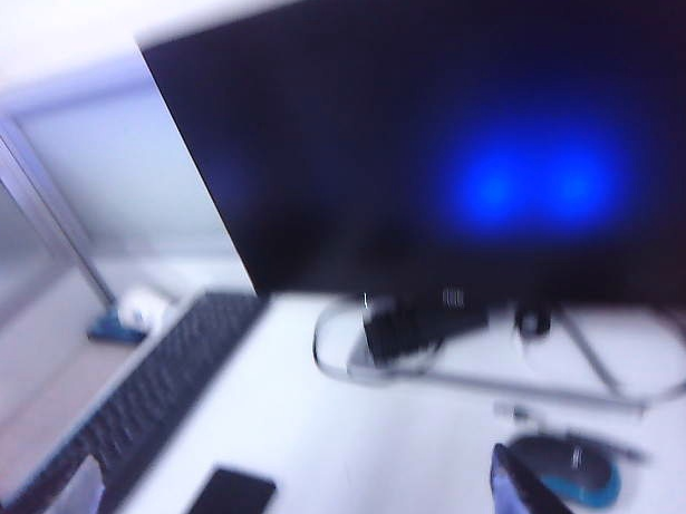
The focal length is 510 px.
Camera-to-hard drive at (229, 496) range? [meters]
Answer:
0.526 m
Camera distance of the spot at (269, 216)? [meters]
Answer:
0.574 m
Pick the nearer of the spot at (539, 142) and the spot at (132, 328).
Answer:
the spot at (539, 142)
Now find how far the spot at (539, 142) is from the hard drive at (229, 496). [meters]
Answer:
0.451 m
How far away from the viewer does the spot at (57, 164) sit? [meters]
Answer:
0.862 m
